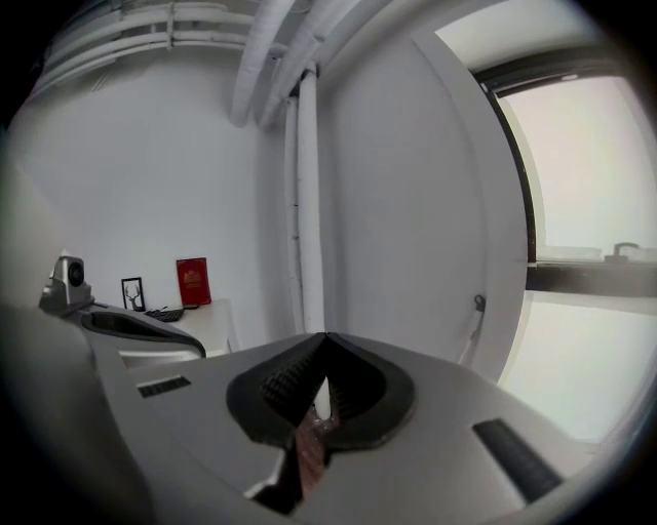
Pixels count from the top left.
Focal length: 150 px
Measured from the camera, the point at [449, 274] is 368 mm away.
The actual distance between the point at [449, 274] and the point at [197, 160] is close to 1363 mm.
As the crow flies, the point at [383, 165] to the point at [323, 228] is 489 mm.
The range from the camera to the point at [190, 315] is 581 mm.
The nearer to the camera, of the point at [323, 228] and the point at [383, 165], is the point at [383, 165].
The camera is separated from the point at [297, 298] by 723 mm.
